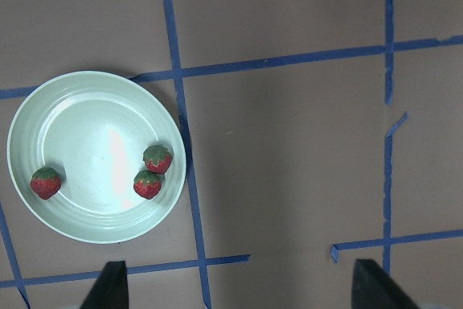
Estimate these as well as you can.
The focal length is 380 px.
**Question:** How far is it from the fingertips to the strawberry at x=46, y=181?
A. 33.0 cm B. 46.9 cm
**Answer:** A

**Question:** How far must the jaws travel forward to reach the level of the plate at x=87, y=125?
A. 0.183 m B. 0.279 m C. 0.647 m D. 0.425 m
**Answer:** B

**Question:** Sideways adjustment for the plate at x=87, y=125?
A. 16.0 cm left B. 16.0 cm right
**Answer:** A

